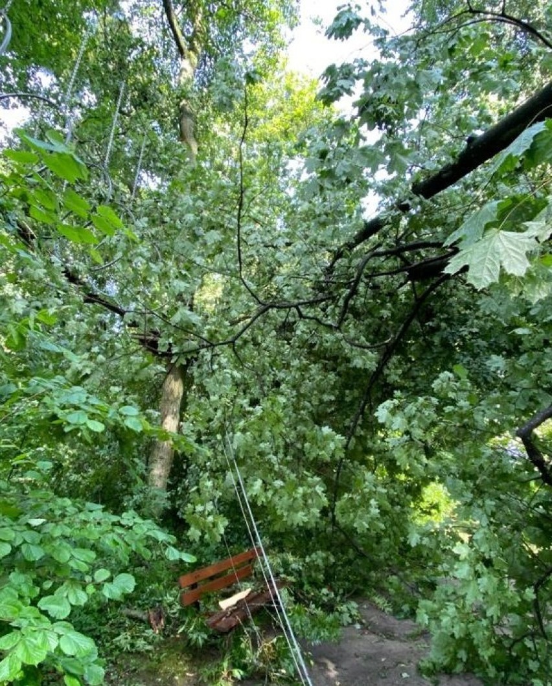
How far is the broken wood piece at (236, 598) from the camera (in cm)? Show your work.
Edge pixels: (218, 606), (251, 591)
Real span ≈ 33.1 cm
Span in the image = √((251 - 218)² + (606 - 591)²) = 36 px
Focal length ≈ 400 px
Distance from the camera = focal length · real span / span in the image = 400 · 33.1 / 36 = 367.8 cm
